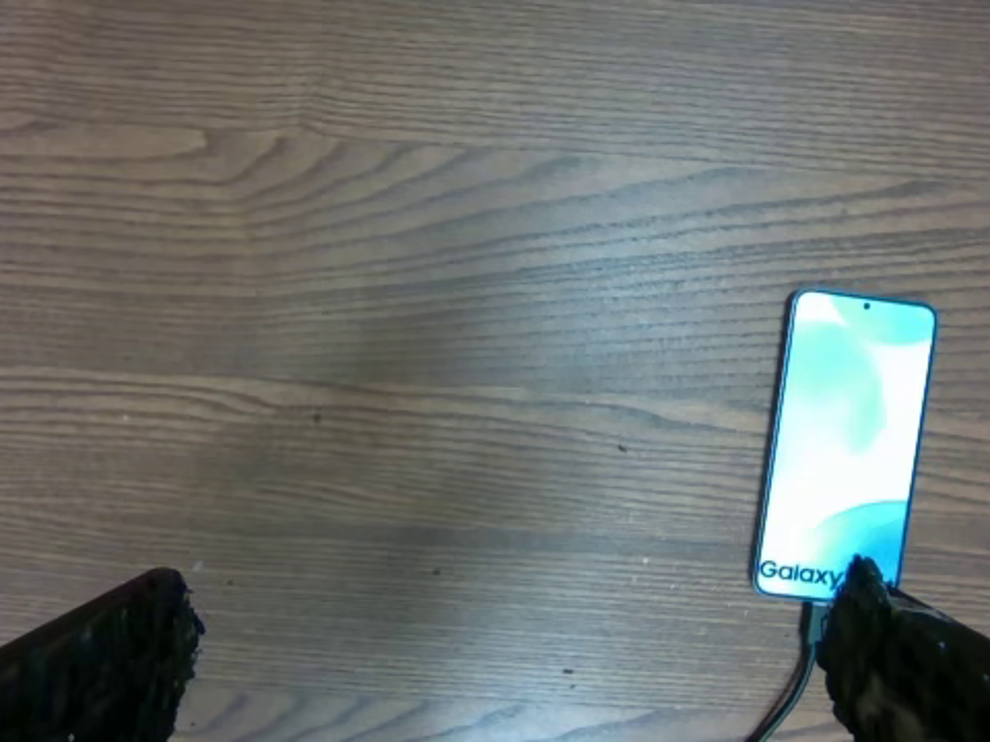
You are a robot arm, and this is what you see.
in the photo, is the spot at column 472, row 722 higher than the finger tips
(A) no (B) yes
A
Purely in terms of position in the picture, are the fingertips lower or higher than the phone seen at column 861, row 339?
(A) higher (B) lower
B
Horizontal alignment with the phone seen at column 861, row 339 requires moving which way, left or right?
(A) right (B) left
A
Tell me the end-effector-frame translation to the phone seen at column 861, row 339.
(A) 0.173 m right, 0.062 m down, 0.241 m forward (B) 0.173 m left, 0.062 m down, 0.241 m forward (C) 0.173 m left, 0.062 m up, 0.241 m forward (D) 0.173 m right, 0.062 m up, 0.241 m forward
A
